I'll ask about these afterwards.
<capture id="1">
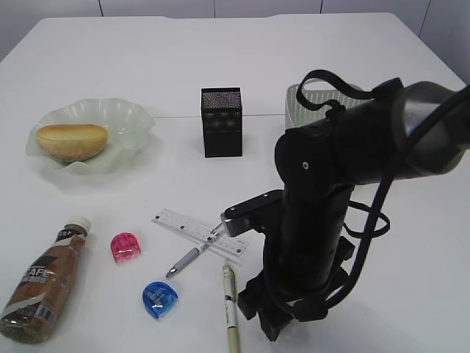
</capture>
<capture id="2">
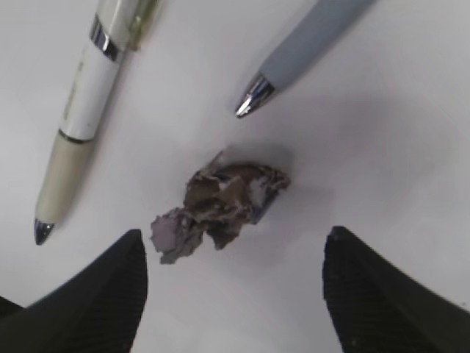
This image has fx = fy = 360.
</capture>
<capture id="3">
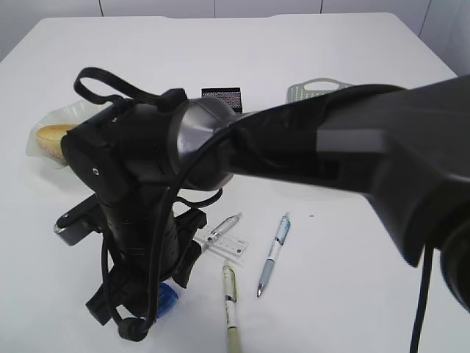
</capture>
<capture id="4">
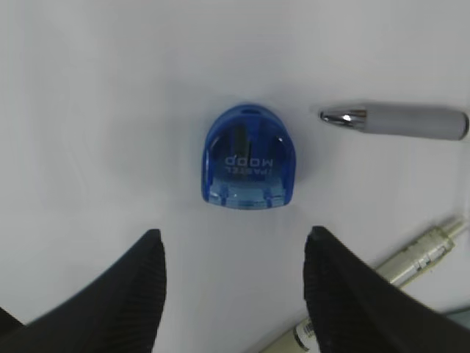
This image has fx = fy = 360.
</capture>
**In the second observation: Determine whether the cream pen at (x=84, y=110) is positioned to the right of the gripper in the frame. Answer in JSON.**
{"answer": false}

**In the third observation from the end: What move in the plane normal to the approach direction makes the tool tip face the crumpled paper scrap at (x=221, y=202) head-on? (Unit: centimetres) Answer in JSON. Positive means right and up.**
{"right_cm": -0.4, "up_cm": 1.1}

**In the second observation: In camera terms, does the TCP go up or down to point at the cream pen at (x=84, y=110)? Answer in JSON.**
{"answer": "up"}

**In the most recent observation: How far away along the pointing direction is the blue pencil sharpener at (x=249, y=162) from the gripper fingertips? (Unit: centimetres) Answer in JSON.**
{"answer_cm": 2.2}

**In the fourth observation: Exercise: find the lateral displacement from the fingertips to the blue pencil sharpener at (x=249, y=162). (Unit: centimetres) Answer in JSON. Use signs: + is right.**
{"right_cm": 0.7}

